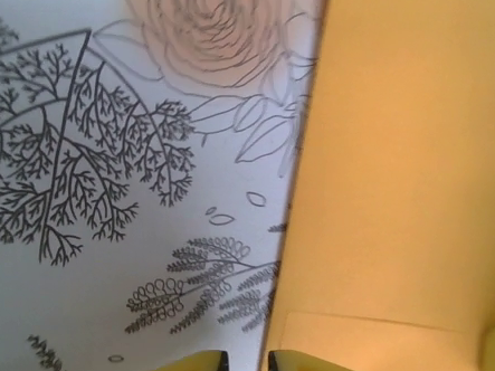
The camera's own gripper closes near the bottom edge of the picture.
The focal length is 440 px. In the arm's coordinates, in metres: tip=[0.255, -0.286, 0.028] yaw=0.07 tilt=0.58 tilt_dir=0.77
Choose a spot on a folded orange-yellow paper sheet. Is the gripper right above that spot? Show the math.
Folded orange-yellow paper sheet: pixel (416, 164)
Where the gripper would land: (220, 343)
Offset right in the image: about 0.060 m
Offset up in the image: about 0.044 m
Image right, in the arm's axes = (cos(yaw), sin(yaw)) = (cos(0.07), sin(0.07)) = (0.998, 0.070)
Image up, in the arm's axes = (-sin(yaw), cos(yaw)) = (-0.070, 0.998)
Move = offset right * image right + offset up * image up = 0.060 * (0.998, 0.070) + 0.044 * (-0.070, 0.998) = (0.057, 0.048) m
Target = tip + move = (0.255, -0.286) + (0.057, 0.048) = (0.312, -0.238) m
Length of the move = sqrt(0.057^2 + 0.048^2) = 0.075 m
Lined up (within 0.02 m)? 0.075 >= 0.02, so no
